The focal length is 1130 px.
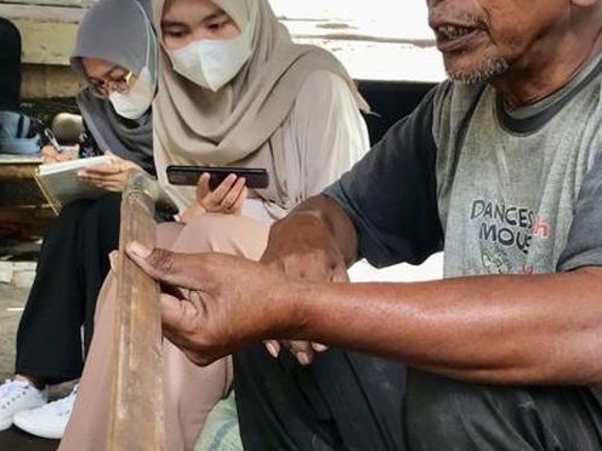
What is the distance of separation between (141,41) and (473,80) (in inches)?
90.0

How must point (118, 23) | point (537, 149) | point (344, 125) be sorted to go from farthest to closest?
point (118, 23) → point (344, 125) → point (537, 149)

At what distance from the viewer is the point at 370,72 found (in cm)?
669

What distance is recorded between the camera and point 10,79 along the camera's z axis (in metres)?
6.09

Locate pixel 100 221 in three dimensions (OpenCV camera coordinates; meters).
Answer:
(-0.56, -0.01, 3.17)

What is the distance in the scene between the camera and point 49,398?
3579 mm

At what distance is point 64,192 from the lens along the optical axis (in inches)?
128

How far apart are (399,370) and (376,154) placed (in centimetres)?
47

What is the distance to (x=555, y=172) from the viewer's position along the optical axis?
163 centimetres

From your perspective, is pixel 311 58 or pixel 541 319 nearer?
pixel 541 319

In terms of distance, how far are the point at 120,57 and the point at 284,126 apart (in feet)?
3.35

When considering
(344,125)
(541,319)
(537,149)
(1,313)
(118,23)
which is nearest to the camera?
(541,319)

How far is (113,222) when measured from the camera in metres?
3.15

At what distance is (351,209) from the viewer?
2.08m

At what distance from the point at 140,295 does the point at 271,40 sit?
1.71 meters

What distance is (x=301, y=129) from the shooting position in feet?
9.41

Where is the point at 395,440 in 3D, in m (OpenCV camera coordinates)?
(0.15, 0.33, 1.73)

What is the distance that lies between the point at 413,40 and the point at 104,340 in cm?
463

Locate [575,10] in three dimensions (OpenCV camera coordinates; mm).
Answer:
(395, -309, 1643)

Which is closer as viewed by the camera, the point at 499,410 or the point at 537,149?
the point at 499,410

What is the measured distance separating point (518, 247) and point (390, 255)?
414 mm

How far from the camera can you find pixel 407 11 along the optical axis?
6.88 m

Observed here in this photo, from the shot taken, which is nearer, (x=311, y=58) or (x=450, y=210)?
(x=450, y=210)
